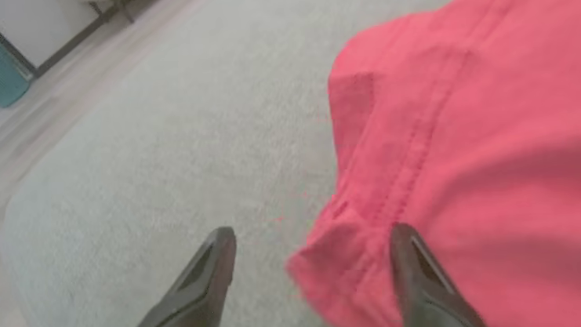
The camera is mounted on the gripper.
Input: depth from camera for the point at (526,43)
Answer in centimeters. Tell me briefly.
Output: The point at (526,43) sits about 10.3 cm away.
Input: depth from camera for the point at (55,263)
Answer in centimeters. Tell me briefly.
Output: I'd estimate 26.6 cm.
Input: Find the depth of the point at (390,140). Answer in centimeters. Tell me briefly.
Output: The point at (390,140) sits about 11.3 cm away.
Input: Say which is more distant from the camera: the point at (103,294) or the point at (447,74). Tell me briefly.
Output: Probably the point at (103,294).
